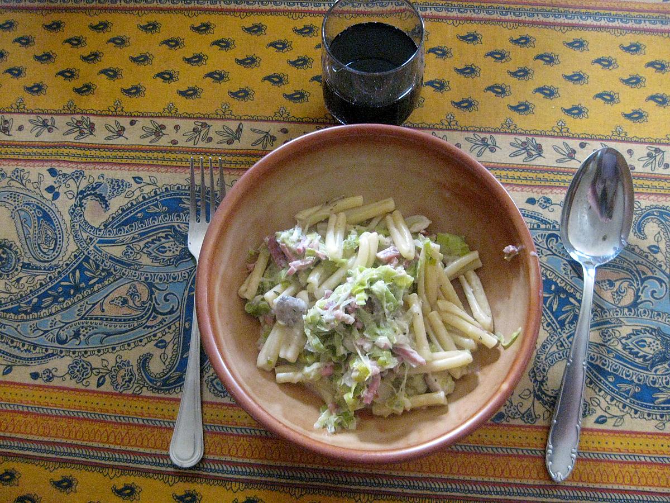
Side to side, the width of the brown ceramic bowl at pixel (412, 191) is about 204 millimetres.
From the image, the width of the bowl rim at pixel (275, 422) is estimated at 197 millimetres.
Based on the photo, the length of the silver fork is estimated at 192 millimetres.
